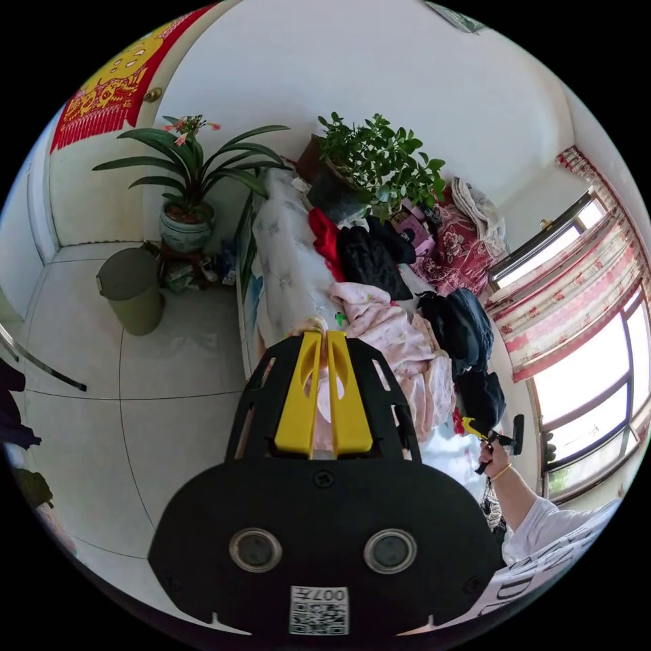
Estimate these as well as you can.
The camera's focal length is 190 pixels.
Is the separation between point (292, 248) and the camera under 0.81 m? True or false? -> True.
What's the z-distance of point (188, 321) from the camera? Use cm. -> 106.9 cm.
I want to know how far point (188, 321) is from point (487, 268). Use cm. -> 254.4 cm.
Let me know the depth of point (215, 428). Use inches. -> 34.7 in.
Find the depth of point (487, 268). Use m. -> 1.398 m.
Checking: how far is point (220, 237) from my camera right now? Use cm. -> 104.8 cm.
